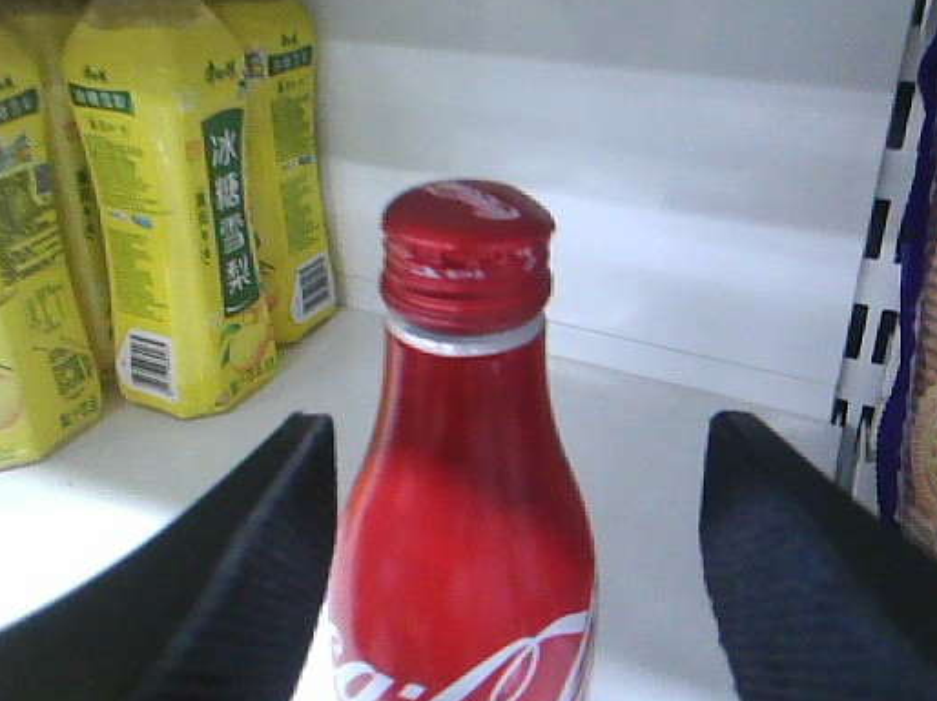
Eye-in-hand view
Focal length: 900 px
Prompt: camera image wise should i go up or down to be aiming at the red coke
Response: It's down.

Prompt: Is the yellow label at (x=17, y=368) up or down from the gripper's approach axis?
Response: You'd move down.

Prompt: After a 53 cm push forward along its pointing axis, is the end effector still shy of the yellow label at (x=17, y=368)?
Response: no

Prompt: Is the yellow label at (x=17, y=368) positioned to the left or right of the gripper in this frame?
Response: It's left for the yellow label at (x=17, y=368).

